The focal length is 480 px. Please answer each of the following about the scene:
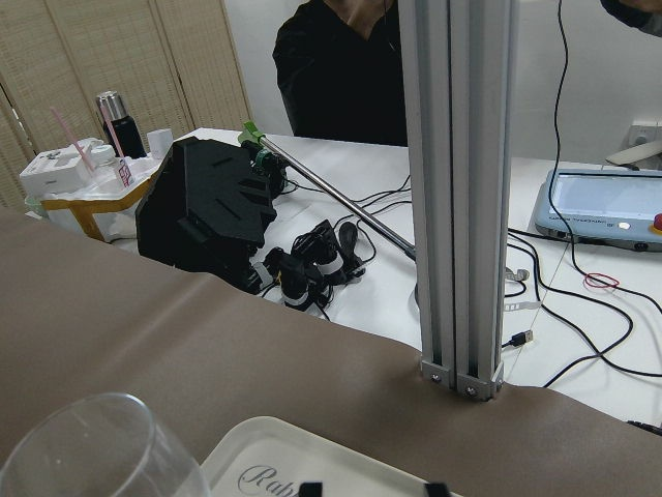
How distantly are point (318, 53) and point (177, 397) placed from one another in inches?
41.51

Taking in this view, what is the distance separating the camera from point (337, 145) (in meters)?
1.274

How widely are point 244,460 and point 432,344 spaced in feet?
0.619

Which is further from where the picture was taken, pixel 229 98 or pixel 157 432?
pixel 229 98

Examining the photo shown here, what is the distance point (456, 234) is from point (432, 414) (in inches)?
6.59

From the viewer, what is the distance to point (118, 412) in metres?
0.218

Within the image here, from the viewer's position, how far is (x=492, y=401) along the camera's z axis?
410 mm

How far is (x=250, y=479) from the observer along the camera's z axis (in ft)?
1.276

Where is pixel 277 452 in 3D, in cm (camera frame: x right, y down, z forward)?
(-4.6, 17.4, 40.5)

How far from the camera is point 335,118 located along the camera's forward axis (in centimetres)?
135.3

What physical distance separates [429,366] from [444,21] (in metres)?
0.285

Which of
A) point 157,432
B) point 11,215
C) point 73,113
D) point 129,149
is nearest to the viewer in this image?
point 157,432

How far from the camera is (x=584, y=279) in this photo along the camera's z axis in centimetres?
68.9

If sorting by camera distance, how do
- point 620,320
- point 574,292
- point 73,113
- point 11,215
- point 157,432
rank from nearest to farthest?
point 157,432
point 620,320
point 574,292
point 11,215
point 73,113

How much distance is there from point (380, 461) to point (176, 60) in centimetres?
212.3

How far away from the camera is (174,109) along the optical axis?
2152 mm

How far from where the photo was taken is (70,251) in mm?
770

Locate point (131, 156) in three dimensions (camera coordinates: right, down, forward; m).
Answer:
(-0.465, -0.209, 1.111)

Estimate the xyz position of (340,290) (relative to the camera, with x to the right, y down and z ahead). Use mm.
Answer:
(13, 68, 747)

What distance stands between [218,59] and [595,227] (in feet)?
6.652

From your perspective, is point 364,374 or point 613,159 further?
point 613,159

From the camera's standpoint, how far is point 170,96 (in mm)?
2120

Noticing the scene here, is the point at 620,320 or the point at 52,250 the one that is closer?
the point at 620,320
